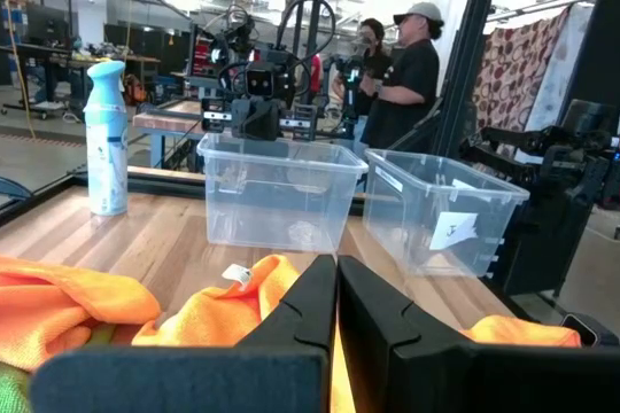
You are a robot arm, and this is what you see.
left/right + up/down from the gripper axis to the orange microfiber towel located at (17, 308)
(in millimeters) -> To center the orange microfiber towel located at (17, 308) on the tool axis, the gripper moves 240 millimeters left and 119 millimeters down.
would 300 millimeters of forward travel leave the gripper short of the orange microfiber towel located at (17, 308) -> no
